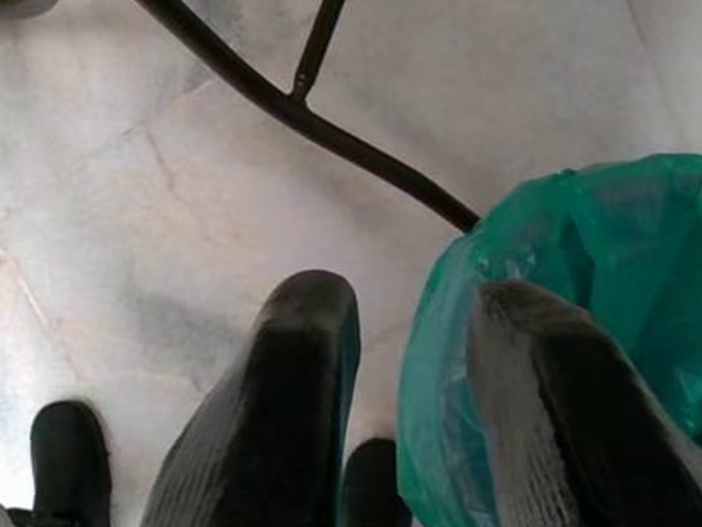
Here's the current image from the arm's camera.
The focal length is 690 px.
Looking through the camera, the spot at column 126, row 488 is about 65 centimeters away.
The depth of the spot at column 344, row 230 is 67 centimeters.
From the lens, the spot at column 36, row 170 is about 71 centimeters away.
The spot at column 339, row 75 has a depth from the camera of 70 centimeters.
The spot at column 126, row 488 and the spot at column 663, row 104 sit about 65 centimeters from each other.
From the spot at column 36, row 170 to the spot at column 344, row 230 it is 33 centimeters.
In this image, the depth of the spot at column 526, row 68 is roughly 70 centimeters.
